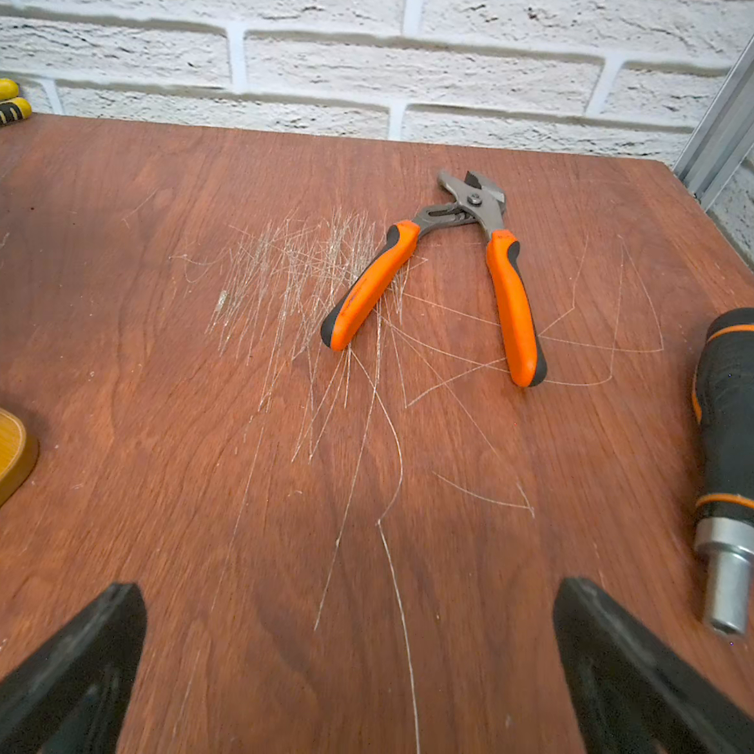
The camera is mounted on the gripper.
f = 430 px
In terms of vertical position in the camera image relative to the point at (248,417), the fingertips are further down.
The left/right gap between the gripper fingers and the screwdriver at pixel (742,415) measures 173 millimetres to the right.
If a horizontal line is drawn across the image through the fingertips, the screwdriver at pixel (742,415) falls above it.
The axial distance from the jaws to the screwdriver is 101 millimetres.
